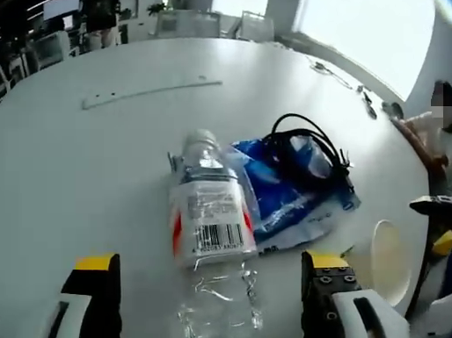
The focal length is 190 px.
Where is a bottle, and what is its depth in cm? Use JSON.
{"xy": [215, 243], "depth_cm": 10.1}
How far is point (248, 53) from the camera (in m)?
0.616
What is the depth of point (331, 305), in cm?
4.7
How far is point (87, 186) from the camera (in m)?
0.178
